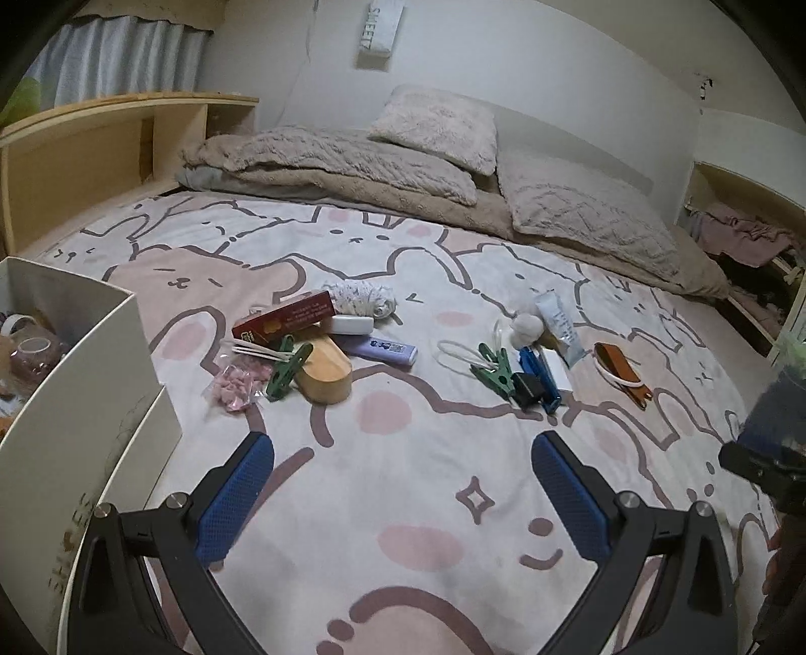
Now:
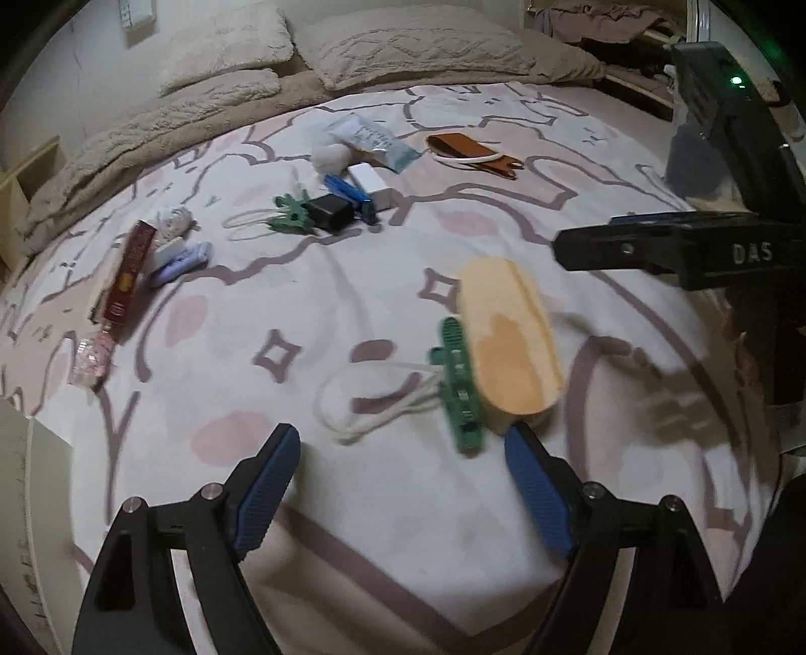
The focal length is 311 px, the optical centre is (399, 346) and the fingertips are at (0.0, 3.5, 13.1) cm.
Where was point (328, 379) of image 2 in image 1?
[509, 535]
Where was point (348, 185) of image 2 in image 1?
[543, 370]
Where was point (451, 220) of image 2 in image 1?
[601, 438]
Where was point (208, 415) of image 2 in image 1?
[402, 519]
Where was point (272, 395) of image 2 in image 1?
[469, 531]
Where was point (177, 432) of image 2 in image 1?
[362, 518]
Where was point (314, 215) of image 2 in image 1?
[517, 388]
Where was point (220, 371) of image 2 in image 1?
[422, 487]
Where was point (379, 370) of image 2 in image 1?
[541, 541]
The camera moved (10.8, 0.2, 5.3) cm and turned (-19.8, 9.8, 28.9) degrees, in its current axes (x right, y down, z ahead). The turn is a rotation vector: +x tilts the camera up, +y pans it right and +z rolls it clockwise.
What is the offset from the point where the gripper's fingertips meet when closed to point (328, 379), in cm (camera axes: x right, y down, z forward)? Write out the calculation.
Match in image 1: (509, 535)
Lens distortion: too large to triangulate
Estimated depth: about 14.6 cm
Right of the camera = (x - centre x) * depth / focal length = (328 - 399) * 14.6 / 311 = -3.3 cm
Down from the camera = (y - centre y) * depth / focal length = (379 - 346) * 14.6 / 311 = 1.5 cm
From the fingertips = (right, down, depth) - fingertips = (-3.3, 1.5, 14.6) - (0.0, 3.5, 13.1) = (-3.3, -2.0, 1.5) cm
Between the fingers? no
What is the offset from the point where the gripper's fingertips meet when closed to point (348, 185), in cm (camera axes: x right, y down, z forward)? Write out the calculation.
Match in image 1: (543, 370)
Lens distortion: too large to triangulate
Estimated depth: about 23.2 cm
Right of the camera: about -4.2 cm
Down from the camera: about -13.4 cm
From the fingertips = (right, down, depth) - fingertips = (-4.2, -13.4, 23.2) - (0.0, 3.5, 13.1) = (-4.2, -16.9, 10.1) cm
Between the fingers? no
